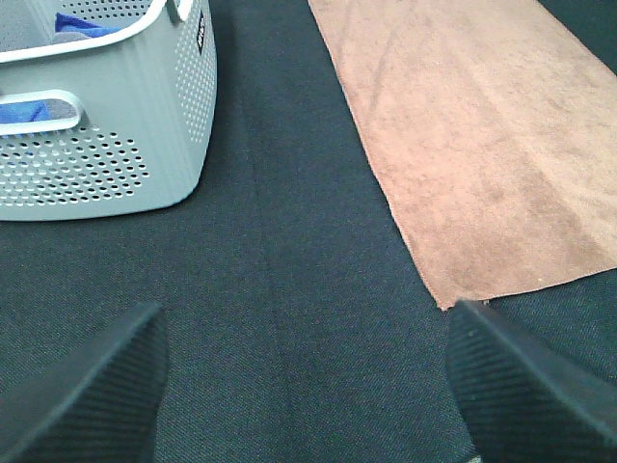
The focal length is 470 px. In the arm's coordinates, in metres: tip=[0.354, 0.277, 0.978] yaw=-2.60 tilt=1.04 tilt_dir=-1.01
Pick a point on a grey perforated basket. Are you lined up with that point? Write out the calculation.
Grey perforated basket: at (106, 146)
Where the gripper would land, going straight down: below the image
Gap right in the image ~ -0.167 m
Gap up in the image ~ 0.239 m
Image right, in the arm's axes = (cos(yaw), sin(yaw)) = (cos(-2.60), sin(-2.60)) = (-0.857, -0.516)
Image up, in the arm's axes = (-sin(yaw), cos(yaw)) = (0.516, -0.857)
Move = gap right * image right + gap up * image up = -0.167 * (-0.857, -0.516) + 0.239 * (0.516, -0.857) = (0.266, -0.119) m
Target = tip + move = (0.354, 0.277) + (0.266, -0.119) = (0.620, 0.158) m
Distance to move = sqrt(0.266**2 + (-0.119)**2) = 0.291 m
Lined up (within 0.02 m)? 0.291 >= 0.02, so no
